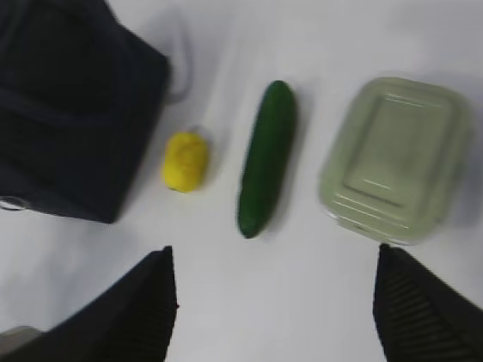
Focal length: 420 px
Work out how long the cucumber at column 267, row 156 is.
Roughly 168 mm

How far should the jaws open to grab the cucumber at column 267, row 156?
Roughly 45 mm

